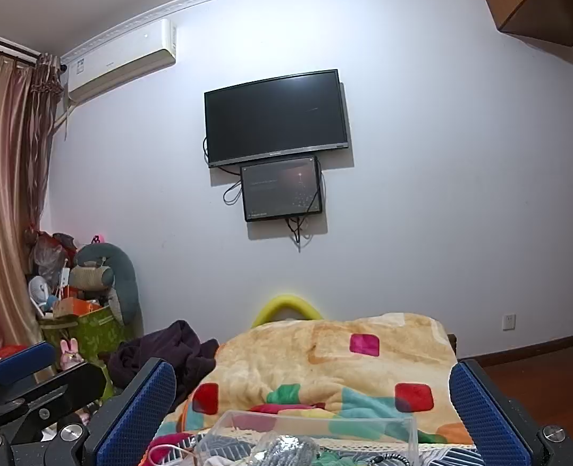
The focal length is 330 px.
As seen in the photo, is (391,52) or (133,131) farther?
(133,131)

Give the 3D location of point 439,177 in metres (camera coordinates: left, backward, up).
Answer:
(-0.780, -1.559, 0.303)

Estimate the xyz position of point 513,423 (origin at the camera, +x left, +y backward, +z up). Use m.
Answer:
(-0.068, -0.068, -0.055)

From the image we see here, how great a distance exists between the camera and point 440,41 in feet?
4.972

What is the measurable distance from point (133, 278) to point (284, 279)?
88.8cm

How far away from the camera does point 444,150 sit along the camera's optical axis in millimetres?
1547

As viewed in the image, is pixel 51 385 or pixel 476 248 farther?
pixel 476 248

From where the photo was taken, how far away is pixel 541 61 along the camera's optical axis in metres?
1.401

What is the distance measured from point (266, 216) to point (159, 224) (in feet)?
2.167

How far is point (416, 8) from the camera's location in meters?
1.525

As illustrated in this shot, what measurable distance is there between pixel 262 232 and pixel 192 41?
4.229 ft

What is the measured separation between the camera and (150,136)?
1802 mm

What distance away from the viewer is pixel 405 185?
1.590 meters

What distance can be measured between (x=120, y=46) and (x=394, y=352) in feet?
7.421

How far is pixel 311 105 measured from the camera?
1.583 m

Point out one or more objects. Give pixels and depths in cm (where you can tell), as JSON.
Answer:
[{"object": "dark garment", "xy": [161, 351]}, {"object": "patchwork blanket", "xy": [347, 356], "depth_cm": 79.9}]

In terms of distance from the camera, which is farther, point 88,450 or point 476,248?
point 476,248

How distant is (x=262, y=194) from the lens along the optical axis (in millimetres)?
1632
